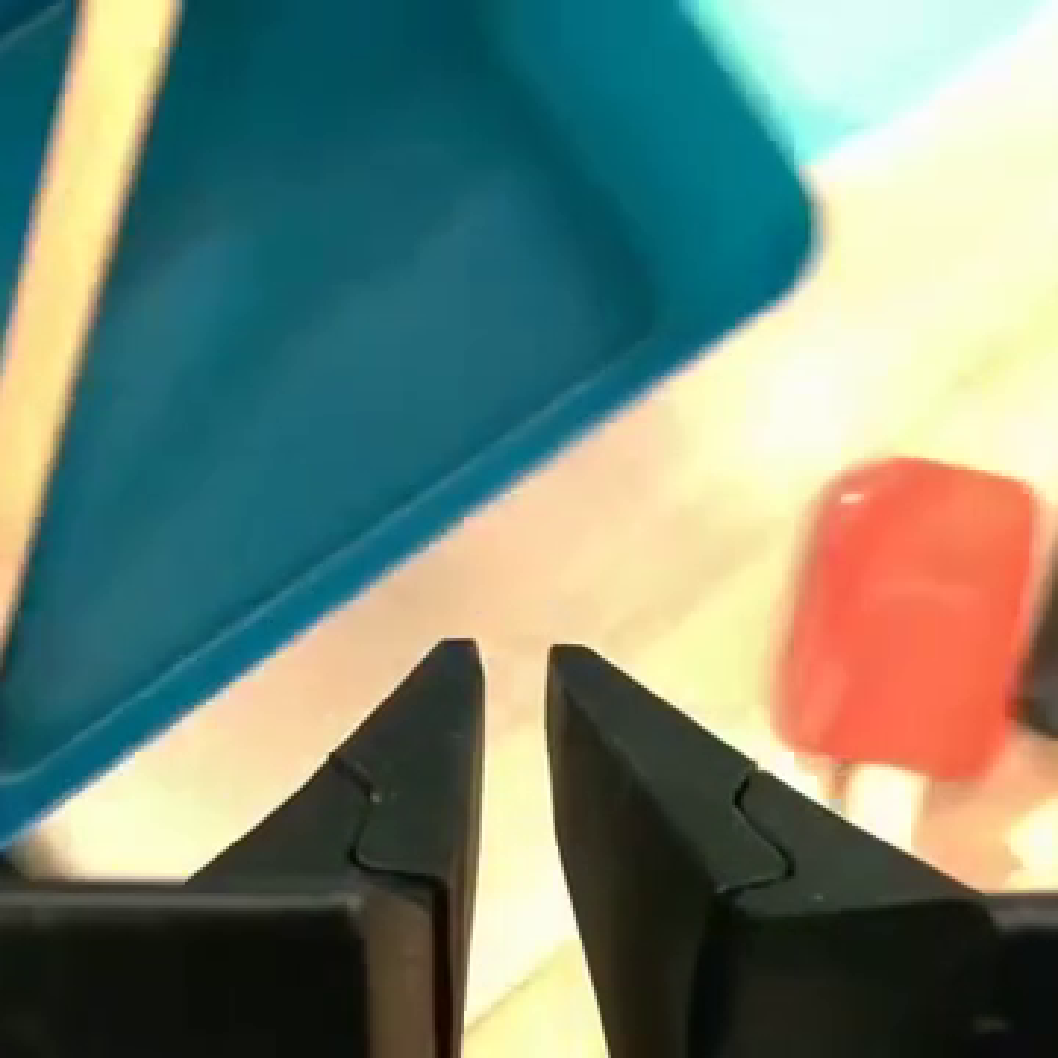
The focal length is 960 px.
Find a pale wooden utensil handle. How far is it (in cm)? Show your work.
Position in the image: (80, 163)
Edge pixels: (2, 358), (75, 378)
Span in the image = sqrt((75 - 2)^2 + (378 - 358)^2) = 76 px
Real span: about 1.7 cm
Depth = focal length * real span / span in the image = 960 * 1.7 / 76 = 21.5 cm
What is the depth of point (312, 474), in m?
0.258
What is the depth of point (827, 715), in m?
0.255
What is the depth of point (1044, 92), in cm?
27.5
